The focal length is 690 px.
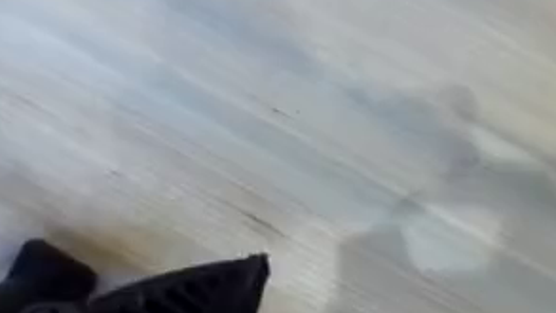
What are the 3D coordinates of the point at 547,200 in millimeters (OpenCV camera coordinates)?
(151, 24, 373)

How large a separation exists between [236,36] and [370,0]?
79 mm

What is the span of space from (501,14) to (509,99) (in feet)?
0.155

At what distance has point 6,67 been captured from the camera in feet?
1.467

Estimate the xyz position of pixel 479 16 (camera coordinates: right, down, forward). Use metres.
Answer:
(0.111, -0.079, 0.380)

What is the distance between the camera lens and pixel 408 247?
1.290ft

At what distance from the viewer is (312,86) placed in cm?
40.4

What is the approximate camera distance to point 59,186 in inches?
17.41

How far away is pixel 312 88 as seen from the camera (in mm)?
404

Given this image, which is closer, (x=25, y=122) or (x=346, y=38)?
(x=346, y=38)

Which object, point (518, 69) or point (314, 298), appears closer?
point (518, 69)

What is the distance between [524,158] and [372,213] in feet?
0.303

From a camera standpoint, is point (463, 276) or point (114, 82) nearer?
point (463, 276)

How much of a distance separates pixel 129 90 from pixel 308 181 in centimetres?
11.6

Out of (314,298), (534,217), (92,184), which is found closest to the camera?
(534,217)

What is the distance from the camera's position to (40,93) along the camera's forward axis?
1.453 ft

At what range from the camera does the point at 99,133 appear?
43.5 centimetres

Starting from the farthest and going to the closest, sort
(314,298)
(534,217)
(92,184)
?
1. (92,184)
2. (314,298)
3. (534,217)

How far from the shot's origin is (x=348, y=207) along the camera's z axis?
40.1cm

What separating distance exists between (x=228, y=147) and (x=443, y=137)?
0.124 meters

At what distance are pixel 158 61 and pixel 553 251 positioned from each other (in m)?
0.251

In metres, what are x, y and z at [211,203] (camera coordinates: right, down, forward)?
(-0.037, 0.028, 0.421)

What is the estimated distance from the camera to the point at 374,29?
1.294 ft
